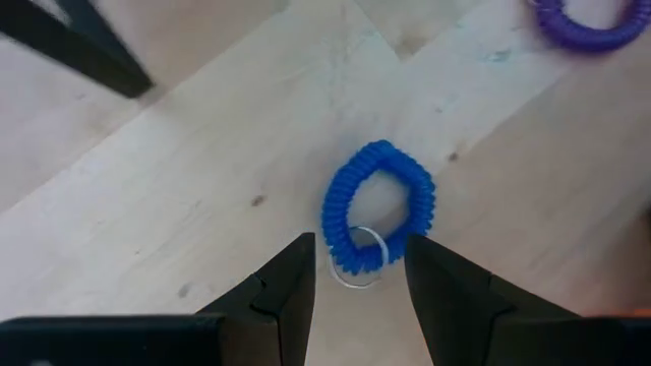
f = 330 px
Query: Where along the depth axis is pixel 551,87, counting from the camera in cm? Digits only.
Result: 14.0
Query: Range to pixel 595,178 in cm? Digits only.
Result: 14.3
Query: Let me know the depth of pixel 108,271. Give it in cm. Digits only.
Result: 12.4
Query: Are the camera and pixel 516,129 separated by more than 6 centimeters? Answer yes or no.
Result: Yes
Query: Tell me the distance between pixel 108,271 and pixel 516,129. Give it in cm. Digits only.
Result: 17.4
